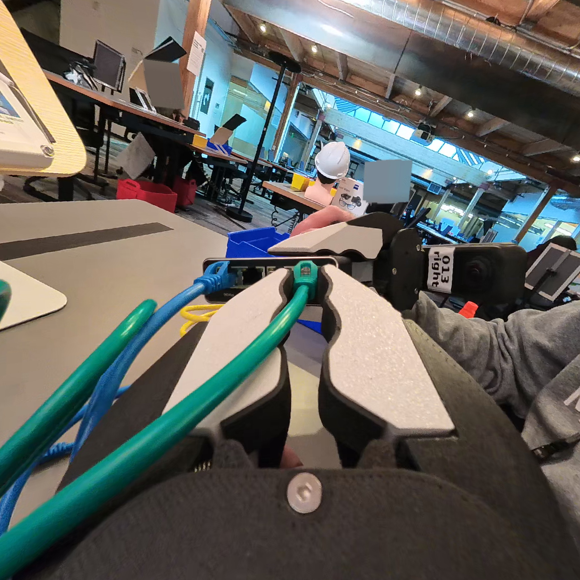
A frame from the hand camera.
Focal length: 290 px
- the surface at (560, 27) z-depth: 10 feet
